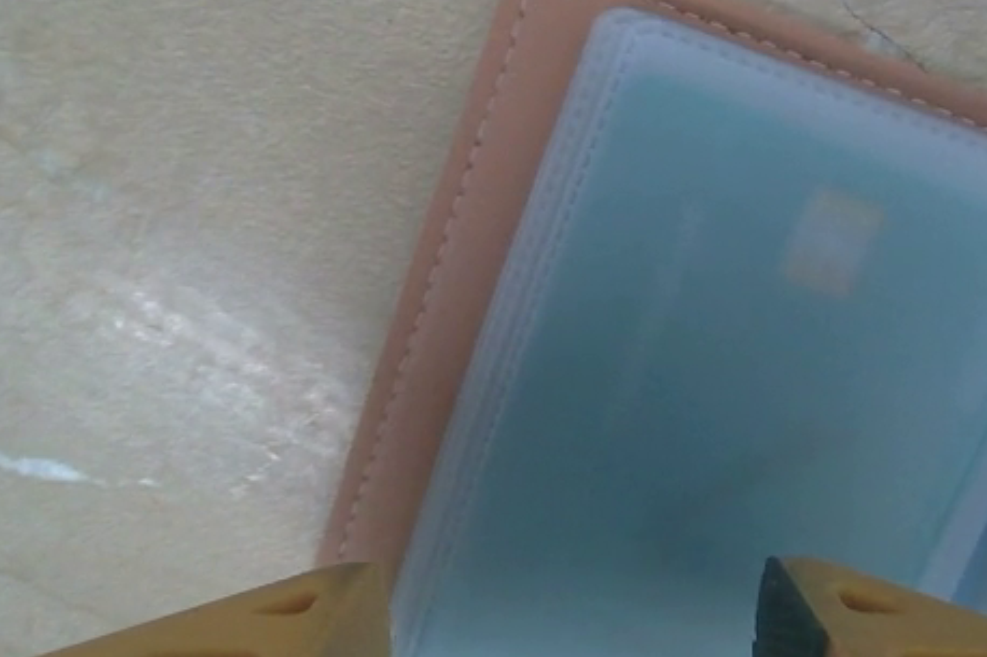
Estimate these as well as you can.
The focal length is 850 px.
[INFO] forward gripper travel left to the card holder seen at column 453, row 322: 2.4 cm
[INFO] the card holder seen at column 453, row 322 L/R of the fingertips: left
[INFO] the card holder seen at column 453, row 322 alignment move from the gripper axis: 1.6 cm left, then 2.2 cm up
